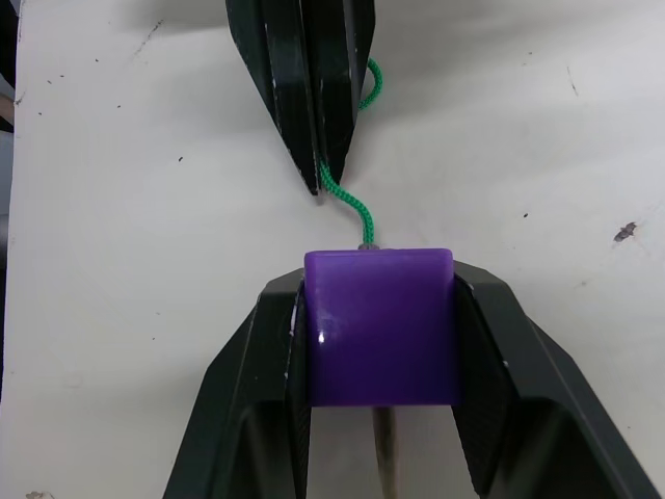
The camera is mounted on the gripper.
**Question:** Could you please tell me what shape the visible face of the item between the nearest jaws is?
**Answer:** Its visible face is roughly square.

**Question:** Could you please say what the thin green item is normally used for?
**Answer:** It is a cord, which is normally used for tying, hanging or pulling things.

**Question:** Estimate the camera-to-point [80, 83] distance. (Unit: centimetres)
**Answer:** 13.4

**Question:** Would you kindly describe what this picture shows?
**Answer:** A black gripper holds a purple block with a green cord attached above a scuffed white surface, with another pair of black jaws near the cord.

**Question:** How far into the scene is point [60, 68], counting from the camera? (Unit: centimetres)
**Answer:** 13.7

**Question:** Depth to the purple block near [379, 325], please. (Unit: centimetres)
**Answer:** 7.7

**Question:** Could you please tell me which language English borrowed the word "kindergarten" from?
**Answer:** German

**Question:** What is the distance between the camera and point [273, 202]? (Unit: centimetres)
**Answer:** 11.4

